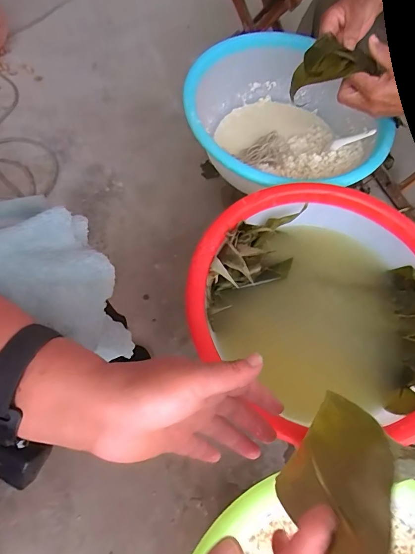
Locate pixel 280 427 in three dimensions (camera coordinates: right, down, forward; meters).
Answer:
(0.079, 0.164, 0.399)

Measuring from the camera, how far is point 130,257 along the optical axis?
0.903 metres

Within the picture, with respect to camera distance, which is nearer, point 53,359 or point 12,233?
point 53,359

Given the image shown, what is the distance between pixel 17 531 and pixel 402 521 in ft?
2.083

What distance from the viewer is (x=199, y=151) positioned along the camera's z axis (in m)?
1.037

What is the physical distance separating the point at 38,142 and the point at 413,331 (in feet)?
3.578

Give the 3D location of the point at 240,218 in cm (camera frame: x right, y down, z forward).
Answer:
(4.8, -8.3, 52.2)

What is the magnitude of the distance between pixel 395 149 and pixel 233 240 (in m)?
0.775

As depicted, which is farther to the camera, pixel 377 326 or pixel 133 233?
pixel 133 233

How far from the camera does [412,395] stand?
470mm

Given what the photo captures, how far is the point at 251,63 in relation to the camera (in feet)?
2.355

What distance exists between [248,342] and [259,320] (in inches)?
1.64

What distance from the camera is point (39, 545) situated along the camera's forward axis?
638mm

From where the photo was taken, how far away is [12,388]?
0.767 ft

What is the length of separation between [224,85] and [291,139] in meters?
0.171

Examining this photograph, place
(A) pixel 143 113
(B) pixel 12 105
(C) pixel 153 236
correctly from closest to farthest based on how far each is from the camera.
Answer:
(C) pixel 153 236, (A) pixel 143 113, (B) pixel 12 105

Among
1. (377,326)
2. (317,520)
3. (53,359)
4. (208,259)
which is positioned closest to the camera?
(317,520)

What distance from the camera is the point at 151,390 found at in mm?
235

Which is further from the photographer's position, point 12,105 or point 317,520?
point 12,105

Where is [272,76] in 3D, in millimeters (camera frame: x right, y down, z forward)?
(133, -412, 753)

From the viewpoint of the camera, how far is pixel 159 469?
0.671m

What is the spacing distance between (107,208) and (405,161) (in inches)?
32.86

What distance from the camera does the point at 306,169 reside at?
0.648 m
